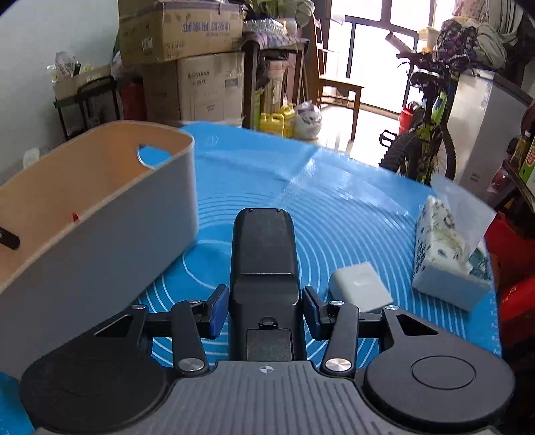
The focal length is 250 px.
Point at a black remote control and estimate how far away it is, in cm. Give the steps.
Pixel: (263, 254)
Endpoints: (229, 284), (299, 284)
Span in the image = 299 - 229 = 70 px
Real span: about 3.7 cm
Distance = focal length * real span / span in the image = 250 * 3.7 / 70 = 13.2 cm
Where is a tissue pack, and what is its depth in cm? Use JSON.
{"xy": [448, 254], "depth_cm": 20.7}
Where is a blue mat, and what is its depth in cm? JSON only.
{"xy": [334, 207], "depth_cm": 34.2}
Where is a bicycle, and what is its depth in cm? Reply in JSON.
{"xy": [425, 133], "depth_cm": 68.8}
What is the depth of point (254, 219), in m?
0.168
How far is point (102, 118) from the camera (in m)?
0.939
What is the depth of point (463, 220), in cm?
19.7
